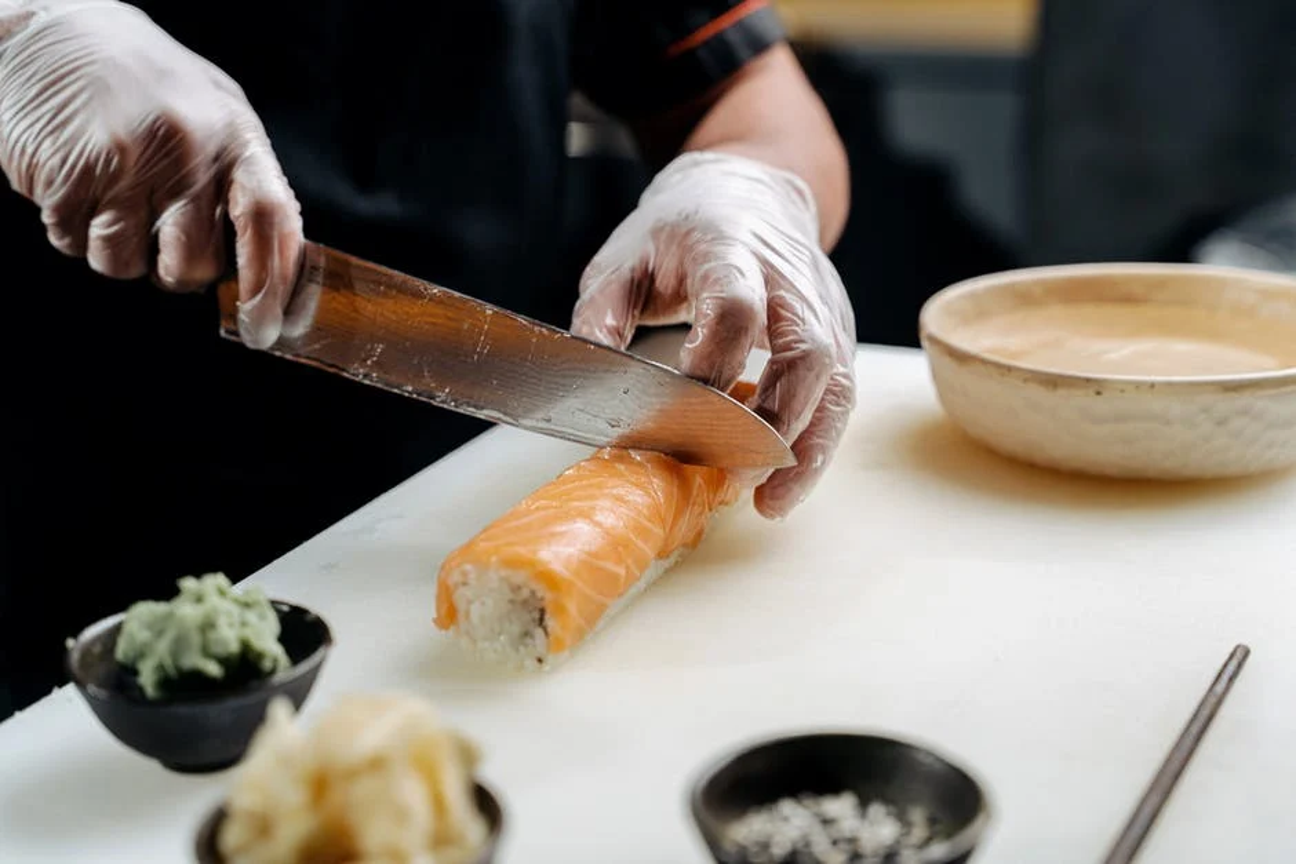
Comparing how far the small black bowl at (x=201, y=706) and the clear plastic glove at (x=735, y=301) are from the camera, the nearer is the small black bowl.
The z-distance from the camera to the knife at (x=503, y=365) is 0.78 metres.
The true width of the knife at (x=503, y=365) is 0.04 metres.
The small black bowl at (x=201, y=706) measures 0.06 metres across.
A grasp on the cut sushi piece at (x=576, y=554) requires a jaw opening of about 0.05 metres.
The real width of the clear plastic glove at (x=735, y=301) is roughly 0.08 metres.
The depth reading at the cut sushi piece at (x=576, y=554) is 0.72 metres.
